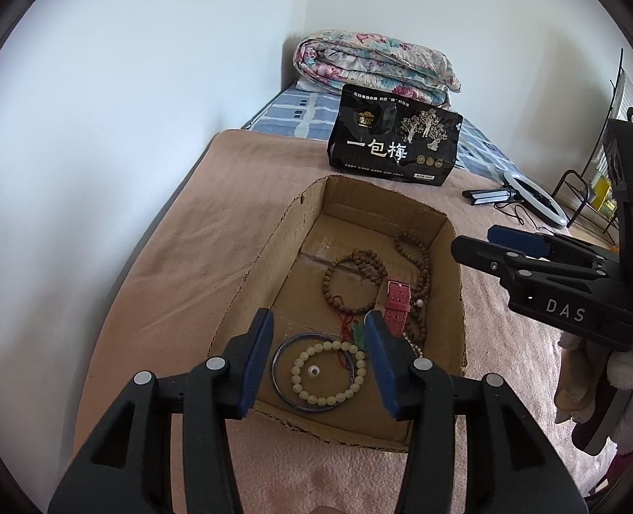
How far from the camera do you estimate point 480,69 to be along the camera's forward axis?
0.985 m

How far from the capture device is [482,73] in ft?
3.297

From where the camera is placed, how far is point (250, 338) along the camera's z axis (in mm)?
92

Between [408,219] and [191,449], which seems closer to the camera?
[191,449]

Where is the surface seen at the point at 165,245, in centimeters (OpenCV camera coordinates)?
(-18.2, -1.3, 26.4)

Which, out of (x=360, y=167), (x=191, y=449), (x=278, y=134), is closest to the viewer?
(x=191, y=449)

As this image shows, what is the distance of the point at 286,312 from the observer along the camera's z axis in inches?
9.11

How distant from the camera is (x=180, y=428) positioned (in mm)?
148

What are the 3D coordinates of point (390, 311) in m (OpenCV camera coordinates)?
(0.057, 0.042, 0.187)

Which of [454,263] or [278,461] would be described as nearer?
[278,461]

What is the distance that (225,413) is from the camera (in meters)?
0.063

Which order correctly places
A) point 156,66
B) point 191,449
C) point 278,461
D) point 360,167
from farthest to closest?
point 360,167, point 156,66, point 278,461, point 191,449

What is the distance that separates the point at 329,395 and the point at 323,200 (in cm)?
22.8

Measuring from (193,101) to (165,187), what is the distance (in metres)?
0.156

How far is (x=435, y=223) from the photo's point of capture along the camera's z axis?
0.281 meters

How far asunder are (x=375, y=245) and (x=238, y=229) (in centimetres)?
16.9

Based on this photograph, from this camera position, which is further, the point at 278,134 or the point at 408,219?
the point at 278,134

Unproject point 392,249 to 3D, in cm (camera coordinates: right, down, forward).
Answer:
(9.3, -0.9, 29.9)

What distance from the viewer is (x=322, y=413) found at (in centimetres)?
17.2

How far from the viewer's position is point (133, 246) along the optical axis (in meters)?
0.260

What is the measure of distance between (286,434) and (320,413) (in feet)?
0.110

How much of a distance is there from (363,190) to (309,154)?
195 mm

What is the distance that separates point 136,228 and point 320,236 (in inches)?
9.44
